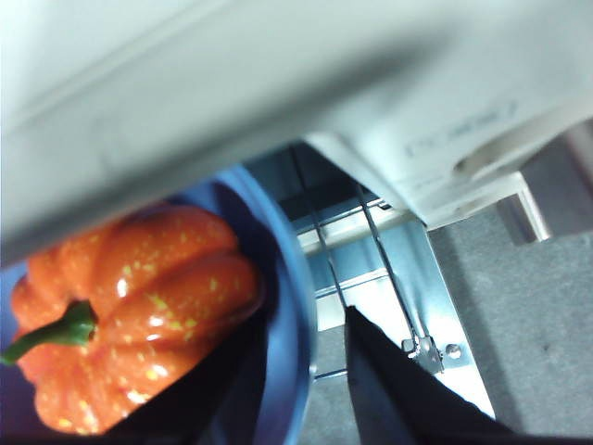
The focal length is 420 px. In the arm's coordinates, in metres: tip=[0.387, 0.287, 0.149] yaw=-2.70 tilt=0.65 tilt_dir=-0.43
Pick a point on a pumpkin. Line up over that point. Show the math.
Pumpkin: pixel (131, 311)
Going straight down, the gripper lands at: (307, 321)
Offset right in the picture ≈ -0.035 m
Offset up in the picture ≈ 0.005 m
Picture right, in the arm's axes = (cos(yaw), sin(yaw)) = (cos(-2.70), sin(-2.70)) = (-0.904, -0.427)
Picture up, in the arm's axes = (-sin(yaw), cos(yaw)) = (0.427, -0.904)
Move = offset right × picture right + offset up × picture up = -0.035 × (-0.904, -0.427) + 0.005 × (0.427, -0.904) = (0.034, 0.010) m
Goal = tip + move = (0.387, 0.287) + (0.034, 0.010) = (0.421, 0.297) m
Distance to move = √(0.034² + 0.010²) = 0.035 m
Lined up before moving (within 0.02 m)? 0.035 ≥ 0.02, so no
